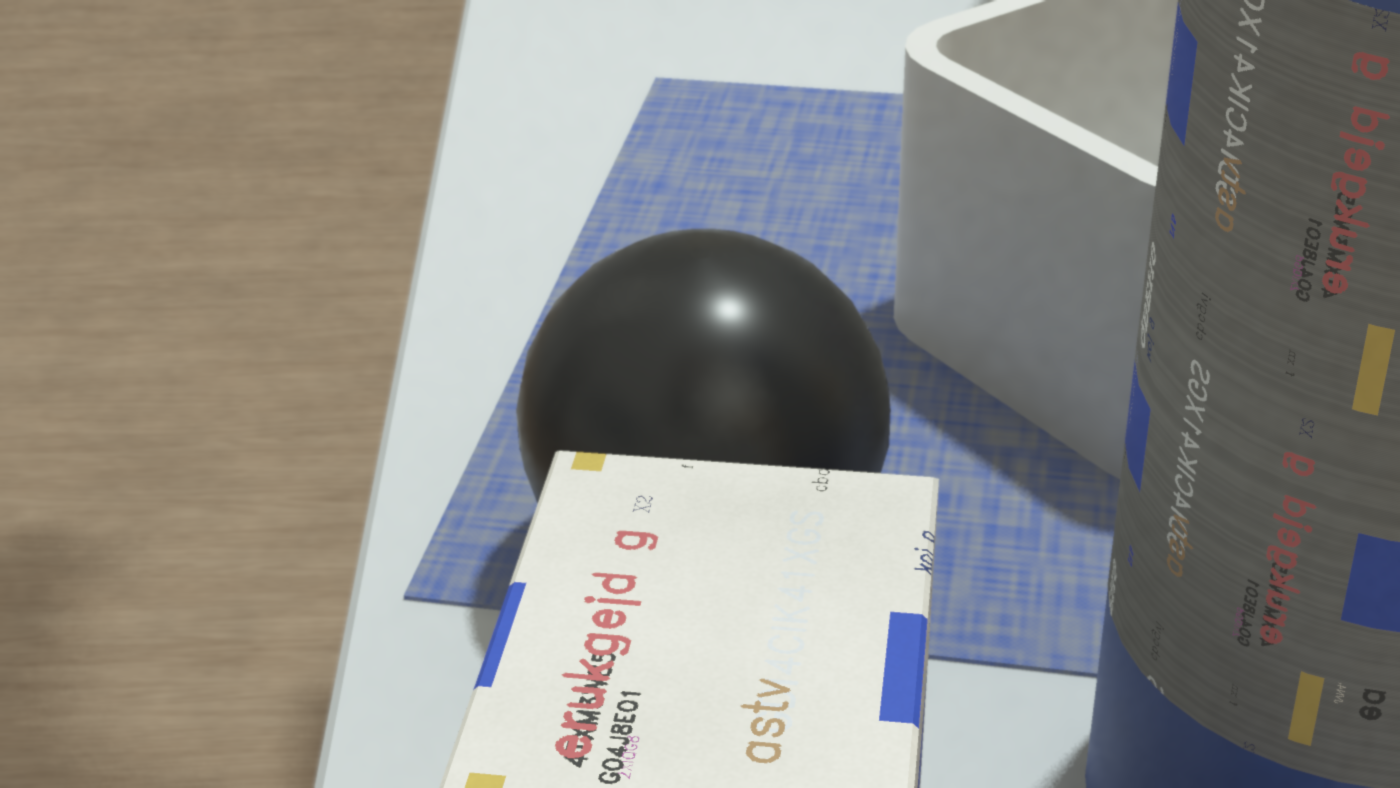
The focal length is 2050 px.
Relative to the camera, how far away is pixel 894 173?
51.3 centimetres

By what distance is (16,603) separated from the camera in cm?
140.8

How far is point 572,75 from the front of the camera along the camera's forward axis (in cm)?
56.6

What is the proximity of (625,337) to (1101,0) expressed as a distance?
0.168m

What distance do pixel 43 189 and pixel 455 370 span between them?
1582 mm

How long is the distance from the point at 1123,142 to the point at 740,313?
0.562 feet

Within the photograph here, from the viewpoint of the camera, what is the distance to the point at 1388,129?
0.229 m

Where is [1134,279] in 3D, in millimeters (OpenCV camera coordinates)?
(81, -21, 381)

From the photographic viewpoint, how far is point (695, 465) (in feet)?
0.997

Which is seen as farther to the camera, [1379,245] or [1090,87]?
[1090,87]

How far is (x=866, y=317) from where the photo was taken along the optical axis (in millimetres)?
457

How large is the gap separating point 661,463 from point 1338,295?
10.5 centimetres

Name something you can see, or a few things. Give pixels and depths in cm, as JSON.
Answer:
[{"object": "ball", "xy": [705, 362], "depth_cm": 33.4}]

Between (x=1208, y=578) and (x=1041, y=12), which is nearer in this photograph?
(x=1208, y=578)

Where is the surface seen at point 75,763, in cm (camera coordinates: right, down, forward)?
(-38.9, 23.0, 127.6)

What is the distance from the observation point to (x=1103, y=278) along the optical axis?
388 mm

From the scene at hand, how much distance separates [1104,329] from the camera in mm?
393

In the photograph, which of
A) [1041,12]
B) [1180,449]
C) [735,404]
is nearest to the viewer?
[1180,449]
